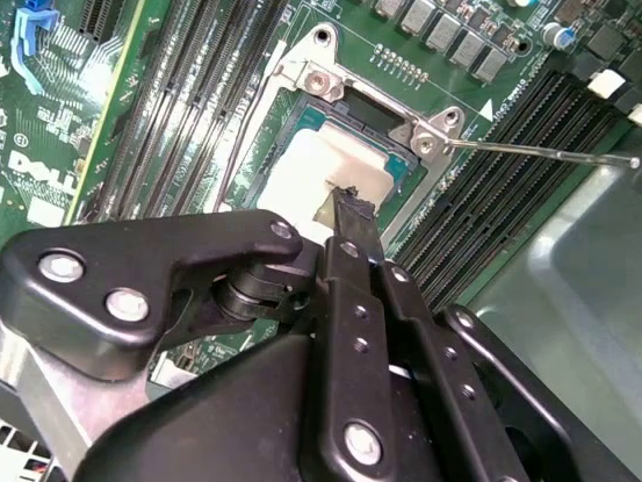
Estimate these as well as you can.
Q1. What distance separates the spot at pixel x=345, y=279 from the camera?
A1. 0.110 metres.

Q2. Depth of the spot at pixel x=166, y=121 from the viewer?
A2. 0.166 metres.

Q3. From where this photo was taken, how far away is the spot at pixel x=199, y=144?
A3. 0.172 metres.

